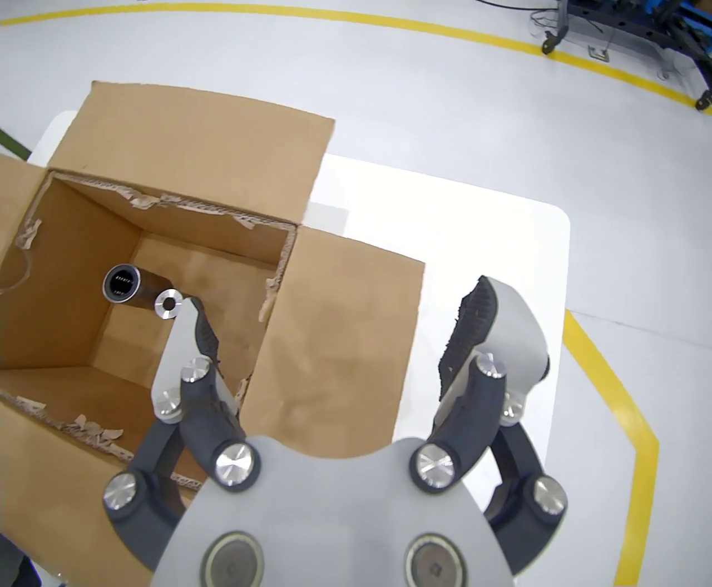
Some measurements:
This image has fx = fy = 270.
Could you tell me how far apart the spot at pixel column 372, row 361 and the spot at pixel column 111, row 68 really are, in centimeters? Tell me briefly. Around 229.3 centimeters.
Could you tell me how far apart the spot at pixel column 215, row 274 and the spot at pixel column 69, row 328 really are, in centimeters? Tell me briefly. Around 19.9 centimeters.
Could you tell me how far apart the spot at pixel column 84, row 461 and the spot at pixel column 614, row 328 really are, in centimeters? Tell me briefly. Around 144.2 centimeters.
i need the depth for the spot at pixel column 215, row 274
Use centimeters. Tell me briefly. About 39.3 centimeters from the camera.
Farther one, the spot at pixel column 69, row 328 or the spot at pixel column 84, row 461? Tell me briefly. the spot at pixel column 69, row 328
which of the spot at pixel column 111, row 68 and the spot at pixel column 614, row 328 does the camera see from farther away
Answer in a sentence. That's the spot at pixel column 111, row 68.
